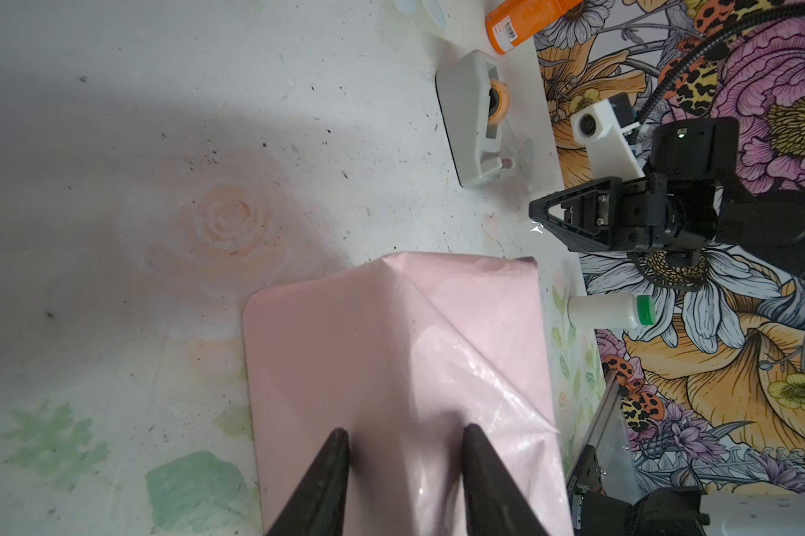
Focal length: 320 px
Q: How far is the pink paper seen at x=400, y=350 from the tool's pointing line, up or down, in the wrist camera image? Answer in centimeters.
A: Up: 3.3cm.
